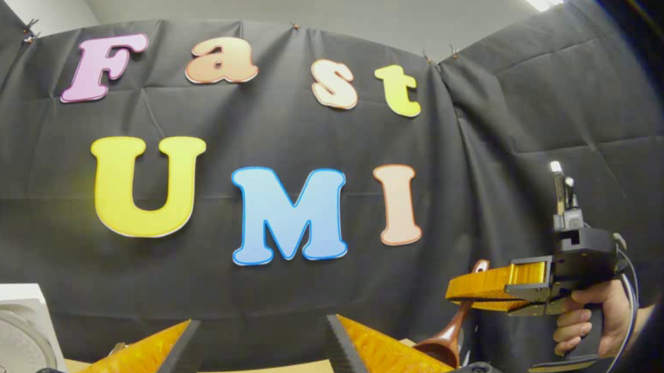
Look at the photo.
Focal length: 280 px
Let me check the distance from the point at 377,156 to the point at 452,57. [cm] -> 79
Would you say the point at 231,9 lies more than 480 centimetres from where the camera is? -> no
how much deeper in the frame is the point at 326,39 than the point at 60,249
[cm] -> 54
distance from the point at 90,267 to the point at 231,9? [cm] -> 257
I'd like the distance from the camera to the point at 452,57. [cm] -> 116
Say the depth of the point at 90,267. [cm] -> 54
